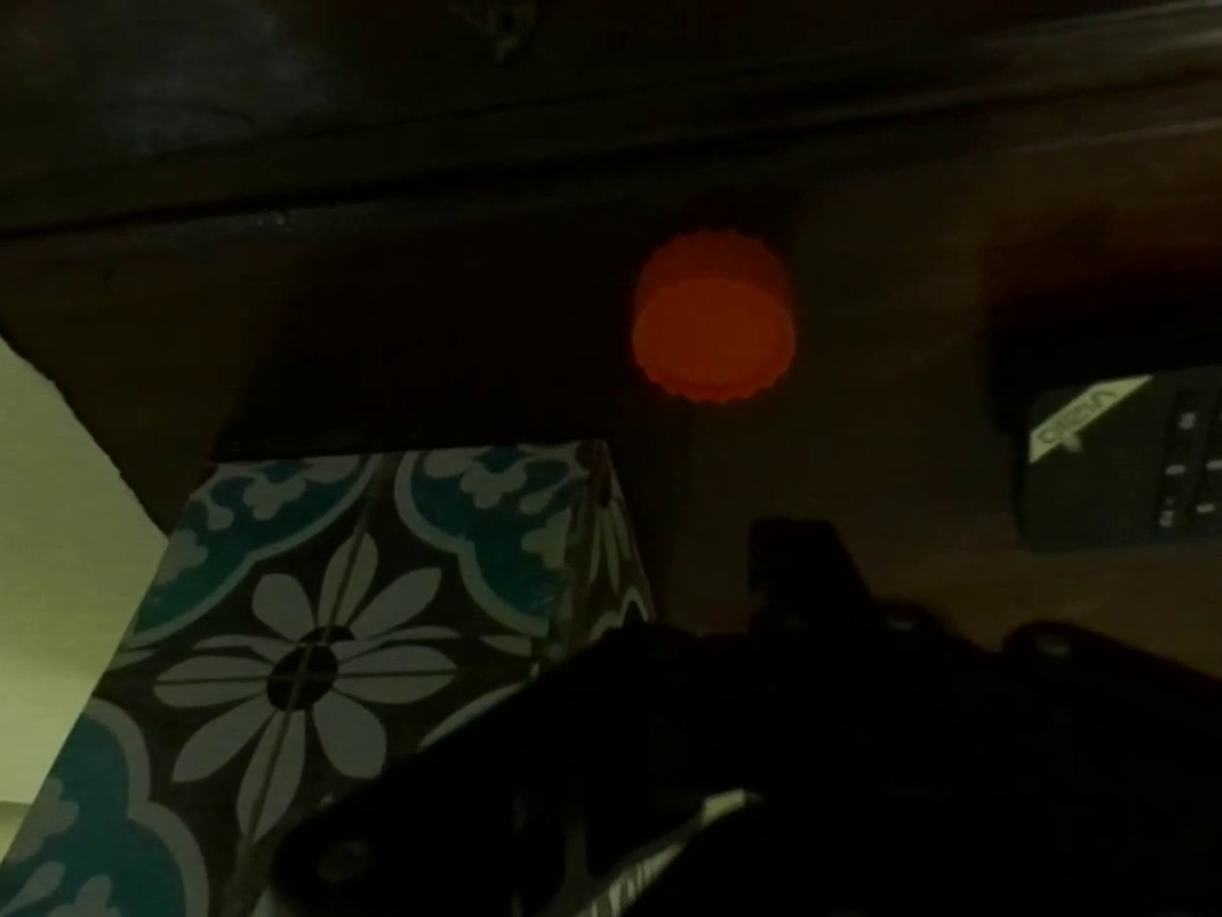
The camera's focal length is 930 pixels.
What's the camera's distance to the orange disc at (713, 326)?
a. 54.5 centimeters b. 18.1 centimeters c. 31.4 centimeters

b

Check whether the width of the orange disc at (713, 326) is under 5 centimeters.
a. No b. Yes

b

